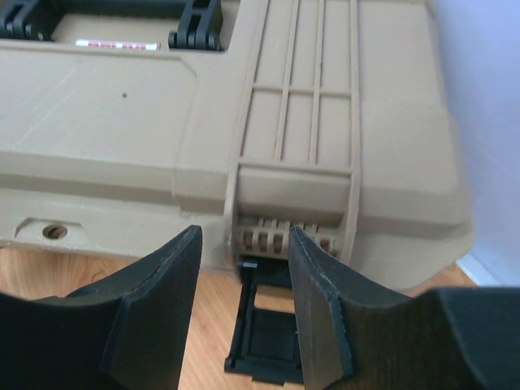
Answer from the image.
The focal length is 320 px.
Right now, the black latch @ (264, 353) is 7.9 cm from the gripper tips.
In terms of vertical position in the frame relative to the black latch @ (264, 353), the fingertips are further up.
